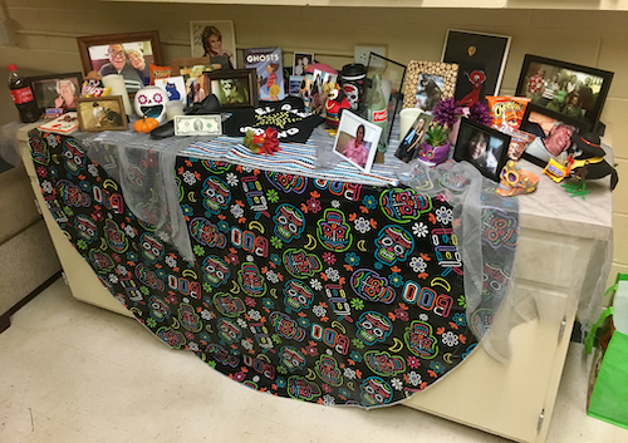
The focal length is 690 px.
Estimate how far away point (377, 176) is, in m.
1.914
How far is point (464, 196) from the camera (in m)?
1.819
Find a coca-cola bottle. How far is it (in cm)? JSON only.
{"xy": [23, 96], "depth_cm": 232.6}
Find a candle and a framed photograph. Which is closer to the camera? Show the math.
Candle: at (118, 89), depth ~ 237.6 cm
Framed photograph: at (564, 90), depth ~ 199.6 cm
Depths: 199.6 < 237.6
Answer: framed photograph
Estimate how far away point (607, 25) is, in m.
1.999
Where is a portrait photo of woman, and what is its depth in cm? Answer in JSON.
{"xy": [357, 141], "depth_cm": 198.4}
